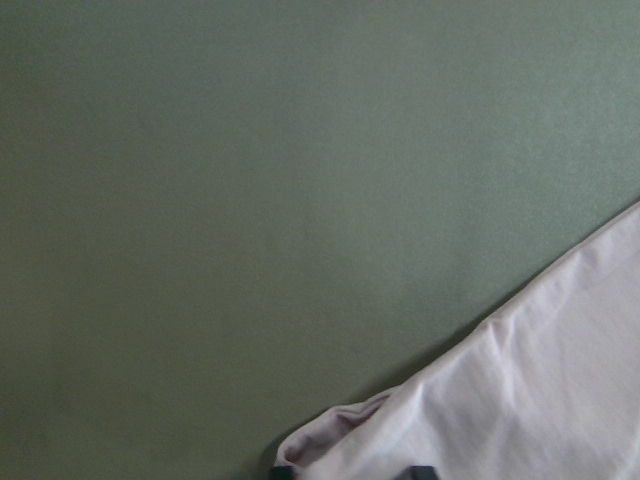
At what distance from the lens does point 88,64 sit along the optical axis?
0.552 feet

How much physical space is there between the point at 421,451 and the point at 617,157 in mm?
133

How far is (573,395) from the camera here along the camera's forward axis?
0.559ft

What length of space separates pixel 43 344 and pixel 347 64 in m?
0.147

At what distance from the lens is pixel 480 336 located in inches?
6.61

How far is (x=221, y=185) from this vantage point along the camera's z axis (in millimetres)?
167

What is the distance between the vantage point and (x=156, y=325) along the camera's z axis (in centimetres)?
16.1

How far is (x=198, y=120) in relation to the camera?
0.169 metres

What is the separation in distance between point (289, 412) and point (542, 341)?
0.096 meters

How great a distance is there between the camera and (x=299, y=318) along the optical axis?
16.5cm

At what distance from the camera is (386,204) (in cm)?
17.1

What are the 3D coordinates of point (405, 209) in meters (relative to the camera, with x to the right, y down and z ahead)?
(0.031, -0.012, 0.171)

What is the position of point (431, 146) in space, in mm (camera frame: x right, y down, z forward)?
(41, -36, 174)

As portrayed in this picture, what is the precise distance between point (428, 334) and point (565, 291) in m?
0.054

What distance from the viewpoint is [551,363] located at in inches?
6.72

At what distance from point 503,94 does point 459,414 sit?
0.120 meters

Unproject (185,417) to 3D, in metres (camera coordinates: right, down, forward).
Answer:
(-0.046, 0.060, 0.159)

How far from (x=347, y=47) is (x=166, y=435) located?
153mm
